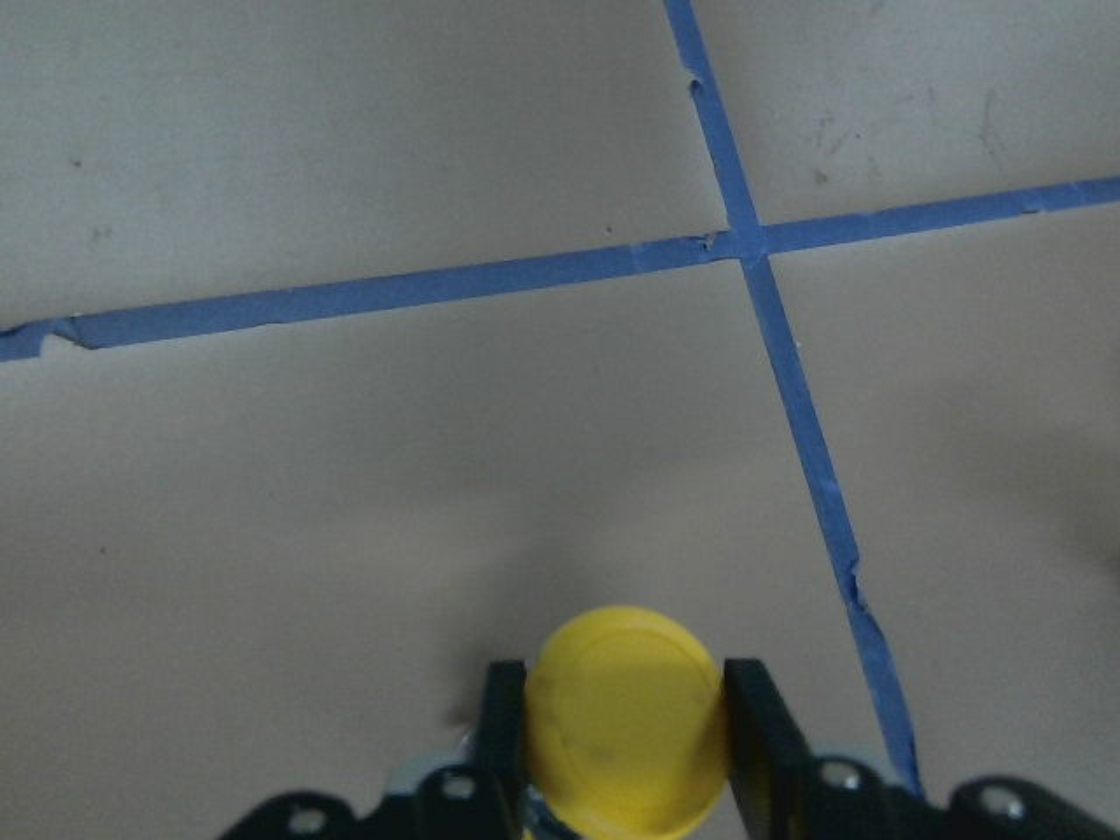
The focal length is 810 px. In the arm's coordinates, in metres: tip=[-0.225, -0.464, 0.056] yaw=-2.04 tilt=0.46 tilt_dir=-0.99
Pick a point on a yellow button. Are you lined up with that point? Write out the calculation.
Yellow button: pixel (623, 690)
Going straight down, the gripper lands at: (624, 715)
Gap right in the picture ≈ -0.005 m
Gap up in the picture ≈ 0.005 m
Picture right, in the arm's axes = (cos(yaw), sin(yaw)) = (cos(-2.04), sin(-2.04)) = (-0.452, -0.892)
Picture up, in the arm's axes = (-sin(yaw), cos(yaw)) = (0.892, -0.452)
Move = gap right · picture right + gap up · picture up = -0.005 · (-0.452, -0.892) + 0.005 · (0.892, -0.452) = (0.007, 0.002) m
New position = tip + move = (-0.225, -0.464) + (0.007, 0.002) = (-0.218, -0.462) m
Distance to move = √(0.007² + 0.002²) = 0.007 m
Lined up (within 0.02 m)? 0.007 < 0.02, so yes
